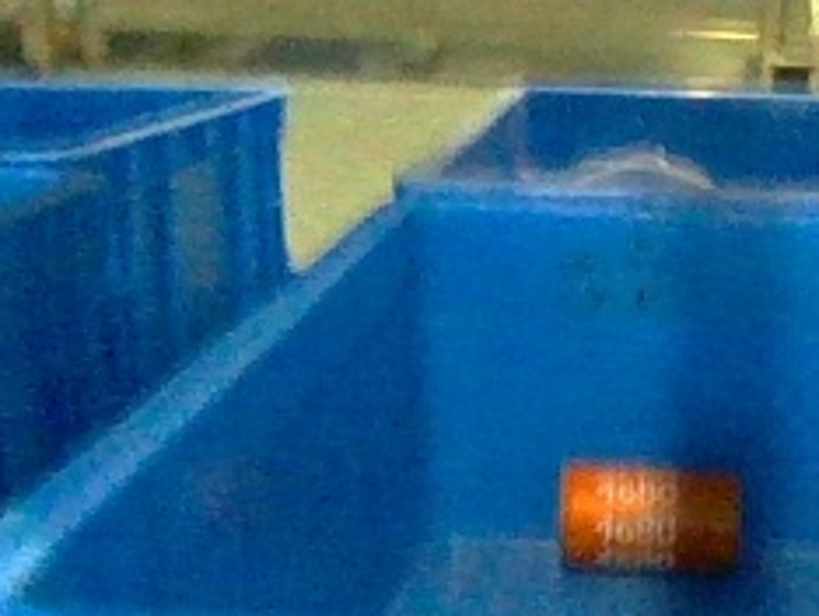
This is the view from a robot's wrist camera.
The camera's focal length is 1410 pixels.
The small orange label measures 44 mm across.
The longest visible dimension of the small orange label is 77 mm.
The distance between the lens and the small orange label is 608 mm.
